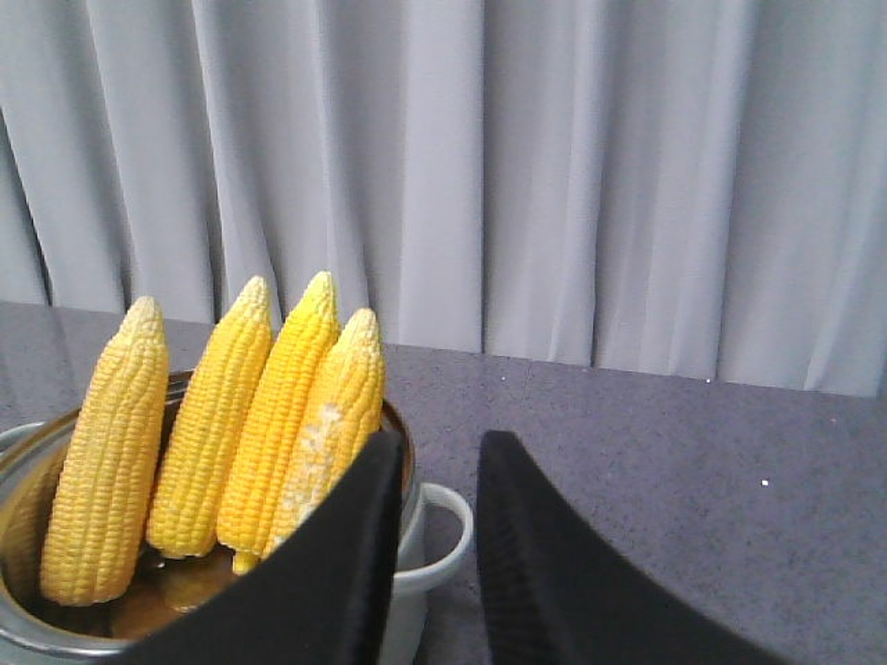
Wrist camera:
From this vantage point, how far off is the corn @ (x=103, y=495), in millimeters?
394
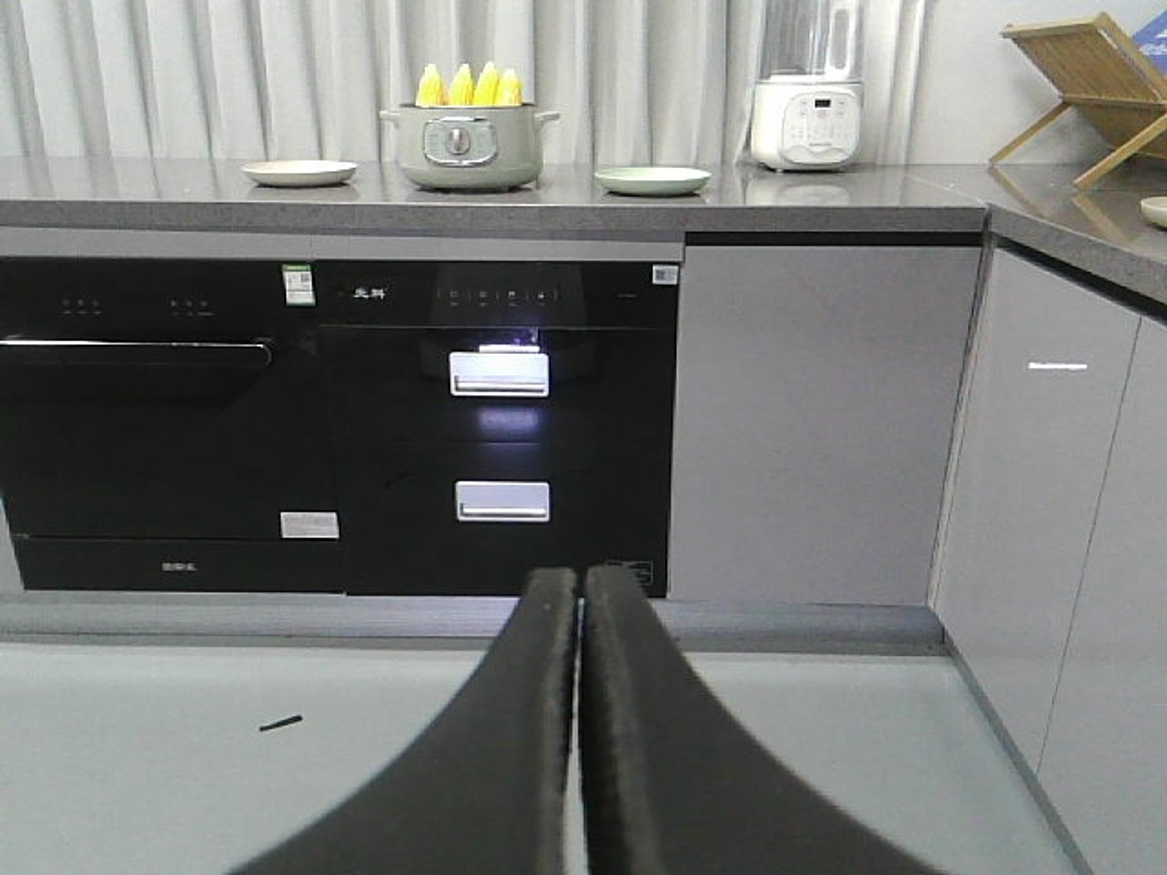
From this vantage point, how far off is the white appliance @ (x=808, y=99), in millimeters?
1733
